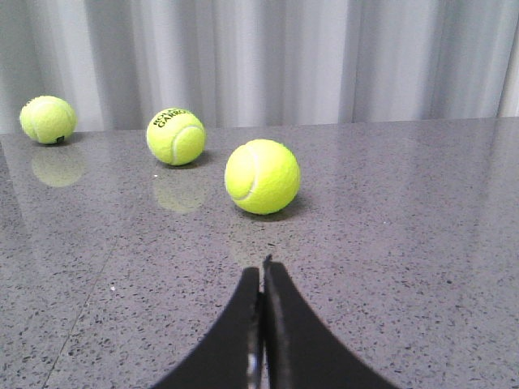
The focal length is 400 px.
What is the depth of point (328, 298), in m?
0.240
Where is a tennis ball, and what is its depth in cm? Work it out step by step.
Location: (175, 134)
Edge pixels: (154, 115), (196, 157)
Size in pixels = sqrt((196 - 154)^2 + (157 - 115)^2) = 59 px
Real size: about 6.4 cm
Distance from the camera = focal length * real size / size in pixels = 400 * 6.4 / 59 = 43.4 cm
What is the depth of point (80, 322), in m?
0.226
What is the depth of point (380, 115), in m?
0.658
